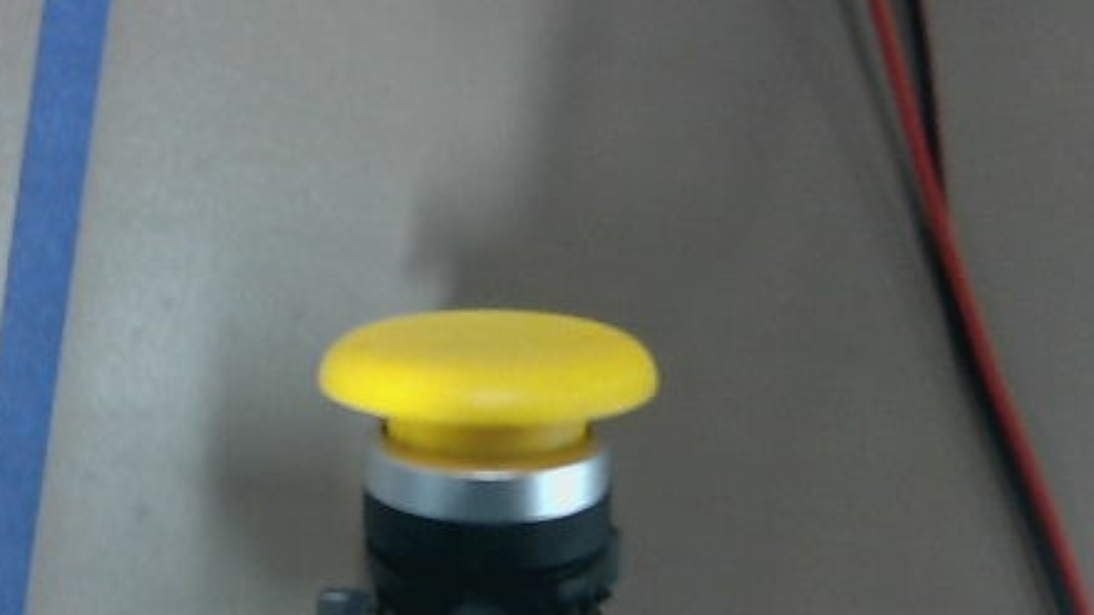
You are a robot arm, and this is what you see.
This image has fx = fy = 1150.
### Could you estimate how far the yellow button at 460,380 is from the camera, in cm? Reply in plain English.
The camera sees the yellow button at 460,380 at a depth of 13.1 cm.

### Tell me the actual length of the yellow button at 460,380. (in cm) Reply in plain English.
The span of the yellow button at 460,380 along its longest direction is 4.1 cm.

